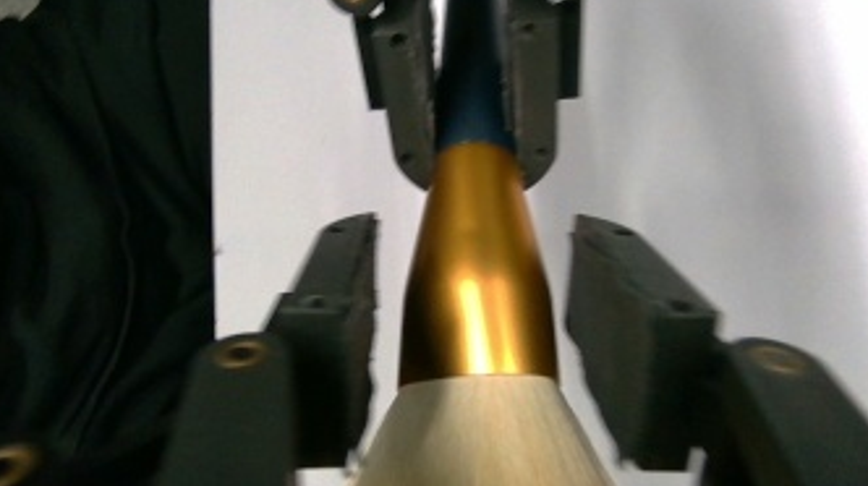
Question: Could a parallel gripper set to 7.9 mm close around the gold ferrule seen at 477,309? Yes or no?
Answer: no

